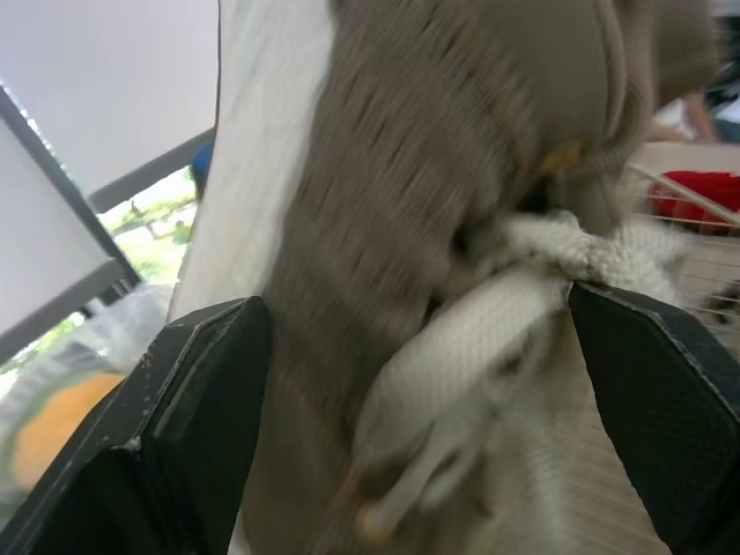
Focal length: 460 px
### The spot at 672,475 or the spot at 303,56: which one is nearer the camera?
the spot at 672,475

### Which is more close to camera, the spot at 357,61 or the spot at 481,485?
the spot at 357,61

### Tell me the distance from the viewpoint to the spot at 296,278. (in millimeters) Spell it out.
ninety-eight millimetres

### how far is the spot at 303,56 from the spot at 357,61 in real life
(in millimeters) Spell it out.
sixteen millimetres

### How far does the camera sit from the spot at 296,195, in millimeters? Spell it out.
ninety-seven millimetres

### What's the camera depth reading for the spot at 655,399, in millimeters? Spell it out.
seventy-two millimetres

